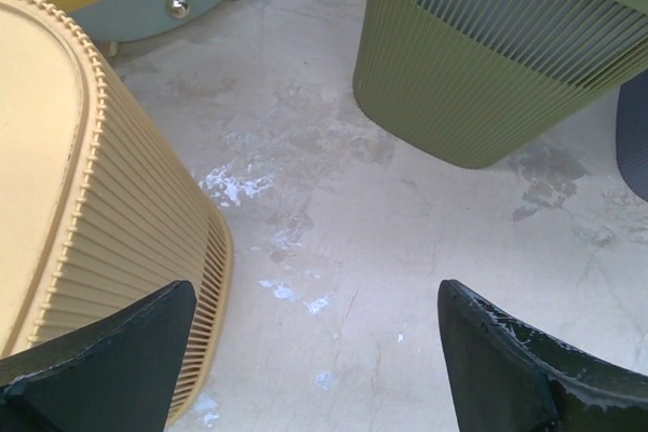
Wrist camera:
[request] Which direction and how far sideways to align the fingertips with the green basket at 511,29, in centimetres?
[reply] 11.9 cm to the right
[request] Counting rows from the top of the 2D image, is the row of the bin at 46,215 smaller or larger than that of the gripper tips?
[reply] smaller
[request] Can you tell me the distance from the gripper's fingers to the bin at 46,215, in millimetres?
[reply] 97 mm
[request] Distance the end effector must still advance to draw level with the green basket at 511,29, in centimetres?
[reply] 21.1 cm
